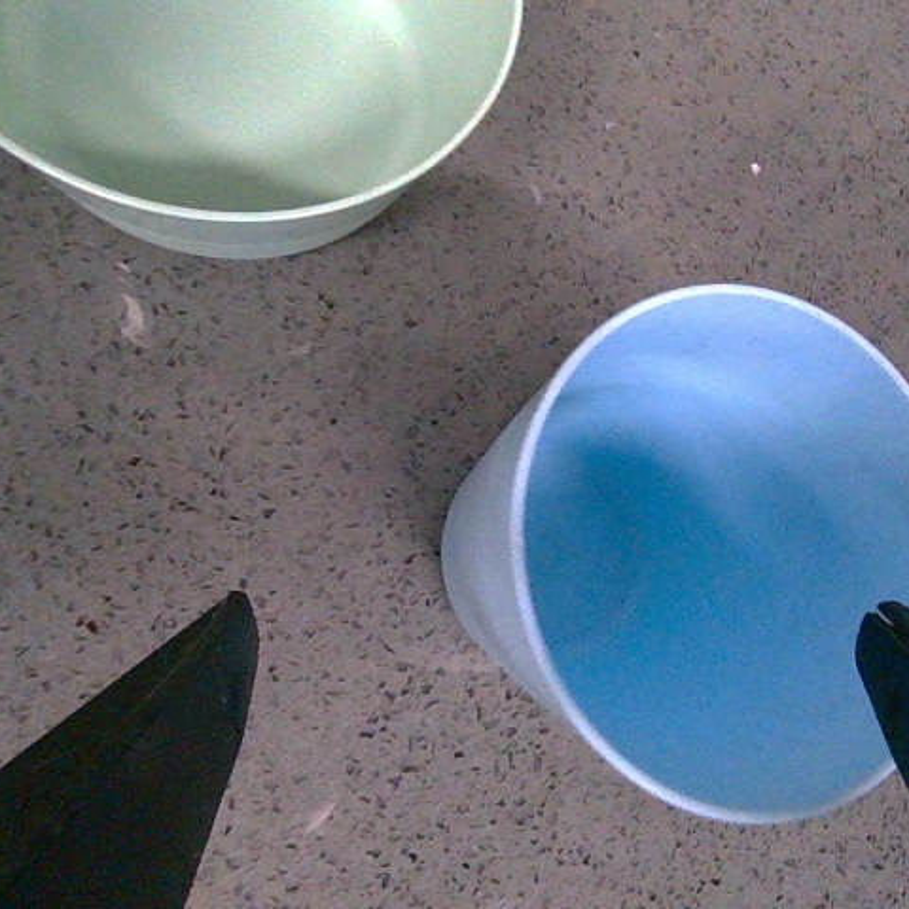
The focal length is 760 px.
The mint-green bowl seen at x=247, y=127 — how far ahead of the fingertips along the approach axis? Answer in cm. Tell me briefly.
I'd say 12 centimetres.
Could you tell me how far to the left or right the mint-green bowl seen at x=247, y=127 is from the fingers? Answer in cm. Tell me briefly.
6 centimetres left.
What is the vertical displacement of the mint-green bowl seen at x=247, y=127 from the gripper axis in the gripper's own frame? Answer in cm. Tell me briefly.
5 centimetres up in the wrist view.
